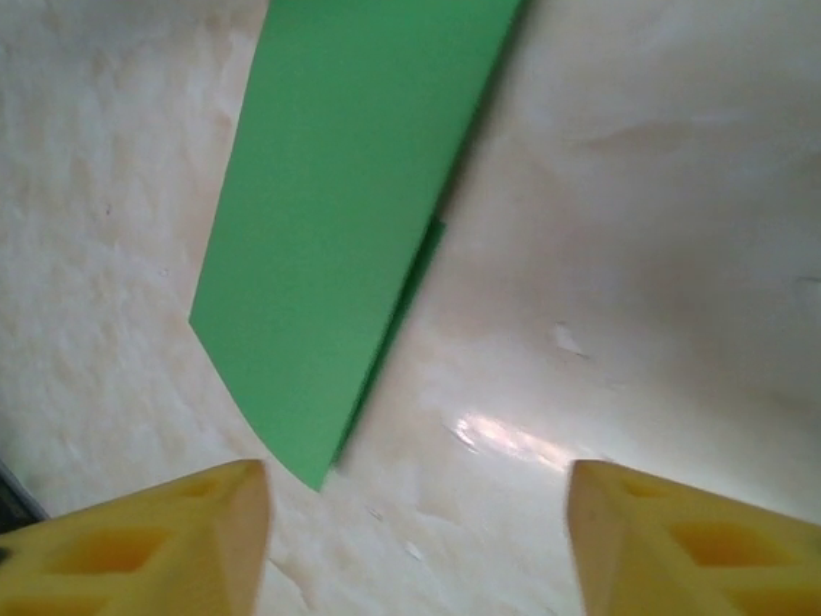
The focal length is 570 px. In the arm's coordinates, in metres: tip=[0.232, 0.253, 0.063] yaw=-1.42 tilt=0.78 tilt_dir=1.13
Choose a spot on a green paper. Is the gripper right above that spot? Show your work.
Green paper: pixel (389, 21)
Going straight down, the gripper lands at: (561, 415)
Gap right in the image ≈ -0.050 m
Gap up in the image ≈ 0.103 m
Image right, in the arm's axes = (cos(yaw), sin(yaw)) = (cos(-1.42), sin(-1.42)) = (0.150, -0.989)
Image up, in the arm's axes = (-sin(yaw), cos(yaw)) = (0.989, 0.150)
Move = gap right * image right + gap up * image up = -0.050 * (0.150, -0.989) + 0.103 * (0.989, 0.150) = (0.094, 0.065) m
Goal = tip + move = (0.232, 0.253) + (0.094, 0.065) = (0.326, 0.318) m
Length of the move = sqrt(0.094^2 + 0.065^2) = 0.114 m
Lined up (within 0.02 m)? 0.114 >= 0.02, so no
